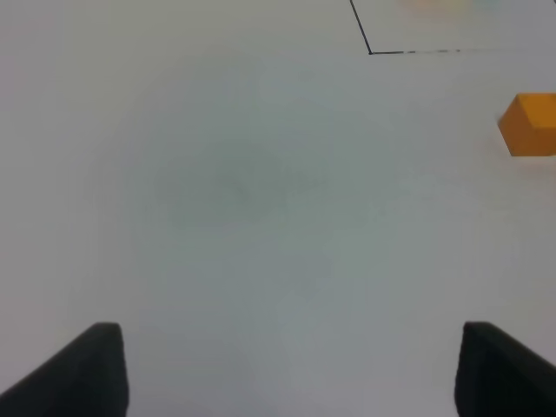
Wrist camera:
Operator: How far ahead of the fingertips, along the gripper's axis, is the orange cube in centimeters? No need to be exact. If something is missing from the image, reply 'NOT_FOUND'.
Robot: 32 cm more.
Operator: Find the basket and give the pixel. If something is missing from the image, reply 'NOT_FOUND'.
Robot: NOT_FOUND
